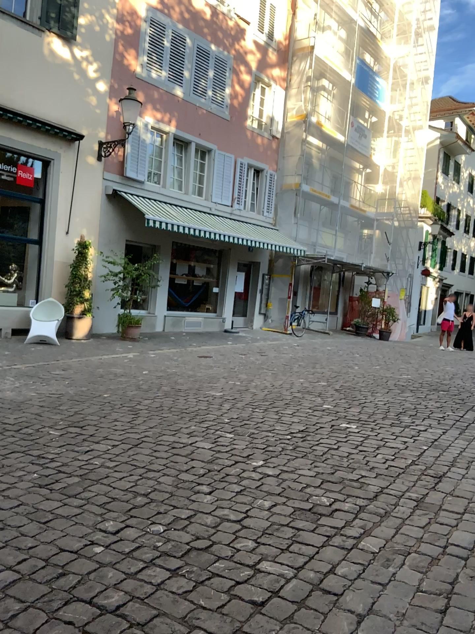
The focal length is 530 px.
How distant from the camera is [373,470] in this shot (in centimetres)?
352

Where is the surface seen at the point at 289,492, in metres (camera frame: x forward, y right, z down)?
(3.12, 0.31, 1.07)

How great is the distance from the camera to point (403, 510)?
9.55 feet

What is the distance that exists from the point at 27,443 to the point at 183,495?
61.3 inches

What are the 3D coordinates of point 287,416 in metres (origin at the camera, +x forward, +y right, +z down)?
(4.86, 0.46, 0.97)

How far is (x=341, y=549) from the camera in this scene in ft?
8.05

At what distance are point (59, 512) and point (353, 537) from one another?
1.52 metres

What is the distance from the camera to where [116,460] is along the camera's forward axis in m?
3.59

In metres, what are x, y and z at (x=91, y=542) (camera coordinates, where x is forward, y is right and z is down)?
(2.48, -0.68, 1.08)

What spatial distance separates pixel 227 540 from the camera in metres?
2.54

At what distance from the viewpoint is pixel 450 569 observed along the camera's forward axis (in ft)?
7.60

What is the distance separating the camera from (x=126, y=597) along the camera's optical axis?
2064 millimetres

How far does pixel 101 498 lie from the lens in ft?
9.78

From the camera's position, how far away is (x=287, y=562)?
2342 mm
